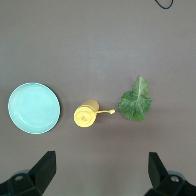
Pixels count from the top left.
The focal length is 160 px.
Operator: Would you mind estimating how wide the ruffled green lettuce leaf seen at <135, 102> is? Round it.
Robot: 14 centimeters or so.
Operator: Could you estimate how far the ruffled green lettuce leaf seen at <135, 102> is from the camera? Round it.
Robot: Its depth is about 59 centimeters.
